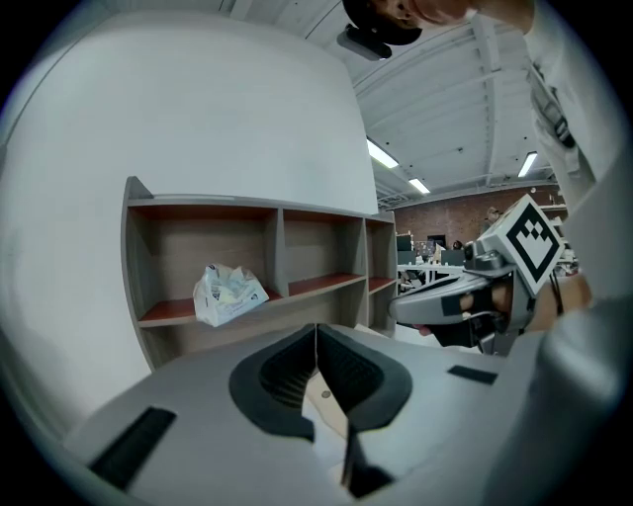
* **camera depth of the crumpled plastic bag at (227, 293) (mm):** 246
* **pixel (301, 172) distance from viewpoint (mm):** 505
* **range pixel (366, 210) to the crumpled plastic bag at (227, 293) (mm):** 707
